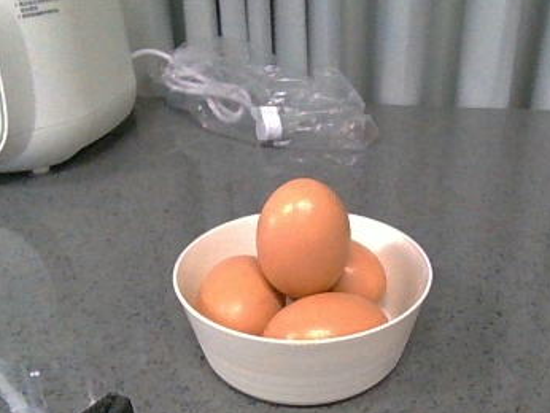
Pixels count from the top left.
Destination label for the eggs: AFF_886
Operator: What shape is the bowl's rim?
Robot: Round.
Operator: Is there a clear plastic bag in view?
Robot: Yes, a clear plastic bag is lying at the back of the counter.
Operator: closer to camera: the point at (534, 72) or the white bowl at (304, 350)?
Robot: The white bowl at (304, 350)
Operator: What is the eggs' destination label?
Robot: The destination label for the eggs is AFF_886.
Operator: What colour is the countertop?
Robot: The countertop is speckled grey.
